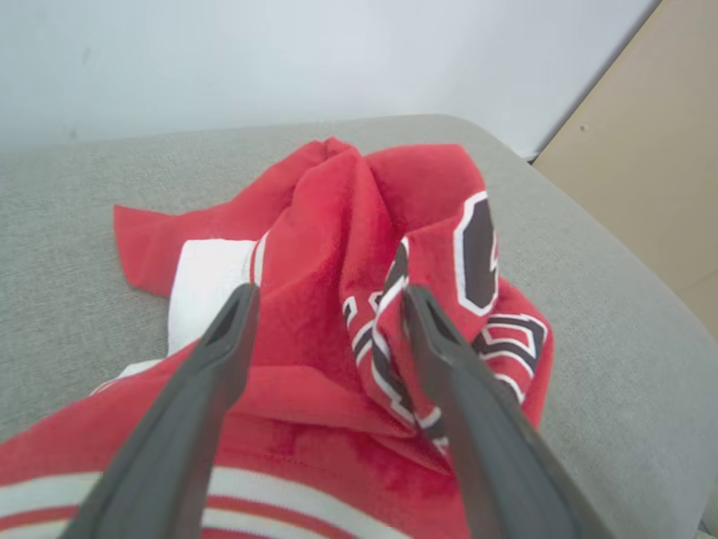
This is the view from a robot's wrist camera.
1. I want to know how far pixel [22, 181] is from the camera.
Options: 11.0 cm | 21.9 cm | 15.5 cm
21.9 cm
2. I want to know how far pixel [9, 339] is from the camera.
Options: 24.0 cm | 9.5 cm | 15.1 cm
15.1 cm
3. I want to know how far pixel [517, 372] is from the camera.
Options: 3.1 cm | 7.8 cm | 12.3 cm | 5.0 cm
12.3 cm
